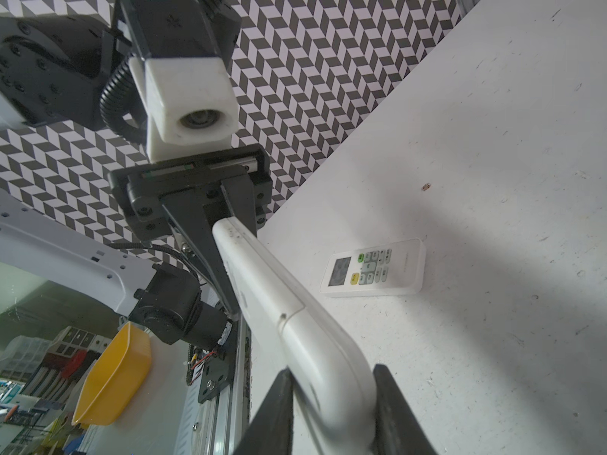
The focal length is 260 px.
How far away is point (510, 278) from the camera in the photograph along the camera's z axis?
0.179 meters

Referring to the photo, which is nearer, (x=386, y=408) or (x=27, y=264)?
(x=386, y=408)

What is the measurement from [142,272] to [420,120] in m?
0.489

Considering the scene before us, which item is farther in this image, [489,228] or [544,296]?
[489,228]

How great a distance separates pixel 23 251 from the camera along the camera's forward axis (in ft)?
1.106

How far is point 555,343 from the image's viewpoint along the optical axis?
140mm

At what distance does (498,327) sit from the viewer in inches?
6.57

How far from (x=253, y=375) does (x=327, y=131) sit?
1.768 ft

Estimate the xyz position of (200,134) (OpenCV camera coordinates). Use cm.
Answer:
(-5.0, -4.3, 13.4)

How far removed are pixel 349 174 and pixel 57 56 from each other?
0.386m

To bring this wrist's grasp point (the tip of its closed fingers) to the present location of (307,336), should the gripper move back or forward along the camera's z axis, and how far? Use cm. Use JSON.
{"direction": "back", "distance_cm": 1.8}

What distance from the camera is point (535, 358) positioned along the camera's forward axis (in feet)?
0.469

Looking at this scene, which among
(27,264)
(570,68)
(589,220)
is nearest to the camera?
(589,220)

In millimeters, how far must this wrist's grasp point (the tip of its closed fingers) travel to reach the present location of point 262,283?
41

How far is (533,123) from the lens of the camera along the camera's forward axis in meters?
0.248

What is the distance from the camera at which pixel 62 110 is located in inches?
8.39

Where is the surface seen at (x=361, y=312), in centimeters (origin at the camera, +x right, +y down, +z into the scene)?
(6.4, 8.7, 26.8)

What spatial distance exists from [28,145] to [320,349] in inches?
30.54

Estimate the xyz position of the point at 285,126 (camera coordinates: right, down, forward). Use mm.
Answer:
(-38, -230, 636)

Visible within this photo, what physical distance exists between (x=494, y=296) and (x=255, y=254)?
0.184m

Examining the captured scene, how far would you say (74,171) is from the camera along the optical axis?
23.91 inches

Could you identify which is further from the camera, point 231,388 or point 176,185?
point 231,388

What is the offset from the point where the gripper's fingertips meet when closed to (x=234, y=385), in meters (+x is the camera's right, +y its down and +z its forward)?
(-0.103, 0.155, 0.266)

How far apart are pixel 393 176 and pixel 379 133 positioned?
0.509 ft

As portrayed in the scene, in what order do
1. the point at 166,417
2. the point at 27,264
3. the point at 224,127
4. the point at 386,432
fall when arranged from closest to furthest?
1. the point at 386,432
2. the point at 224,127
3. the point at 27,264
4. the point at 166,417

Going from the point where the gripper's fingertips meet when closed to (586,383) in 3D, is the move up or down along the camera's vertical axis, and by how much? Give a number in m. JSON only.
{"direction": "down", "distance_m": 0.025}

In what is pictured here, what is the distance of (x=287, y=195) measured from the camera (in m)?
0.712
